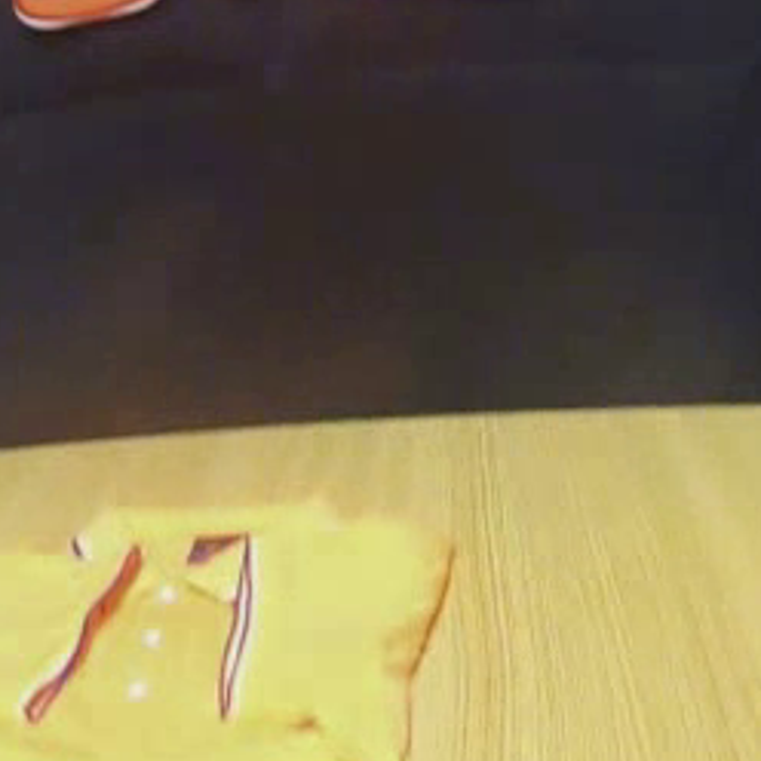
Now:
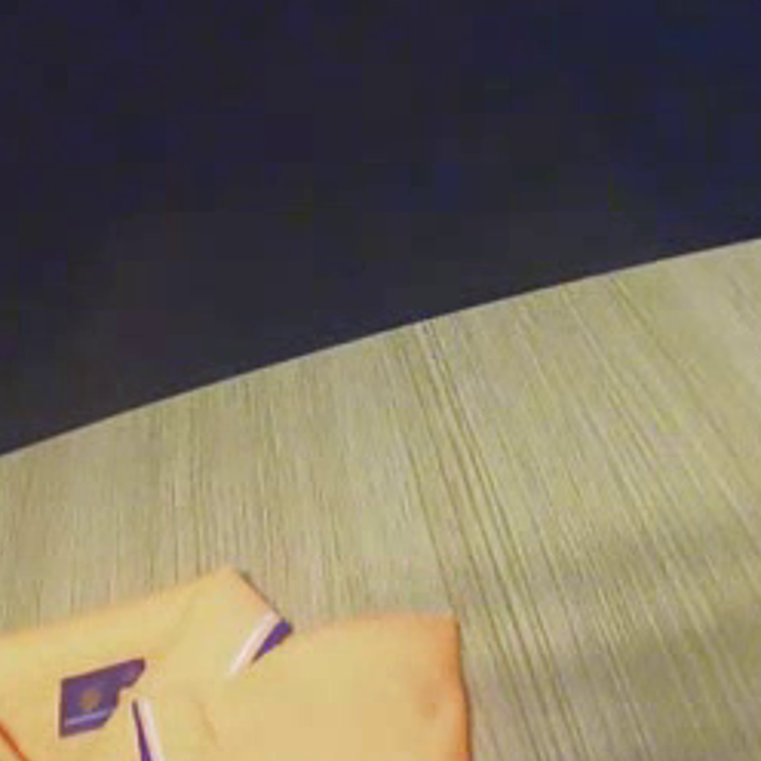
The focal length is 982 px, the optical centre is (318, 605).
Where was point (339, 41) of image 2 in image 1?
[482, 219]
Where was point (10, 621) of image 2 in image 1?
[168, 505]
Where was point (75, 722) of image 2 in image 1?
[198, 558]
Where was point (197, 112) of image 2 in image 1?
[390, 242]
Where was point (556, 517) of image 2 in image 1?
[529, 509]
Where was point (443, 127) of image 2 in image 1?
[530, 286]
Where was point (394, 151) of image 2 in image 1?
[497, 295]
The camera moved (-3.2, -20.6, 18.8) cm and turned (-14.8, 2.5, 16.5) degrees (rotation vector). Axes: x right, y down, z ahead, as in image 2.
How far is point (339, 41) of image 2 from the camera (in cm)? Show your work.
Same point in image 1: (482, 219)
Lens distortion: too large to triangulate
Depth by eye ~ 33.1 cm
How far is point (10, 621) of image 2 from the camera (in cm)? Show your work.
Same point in image 1: (168, 505)
Lens distortion: too large to triangulate
Depth by eye ~ 42.3 cm
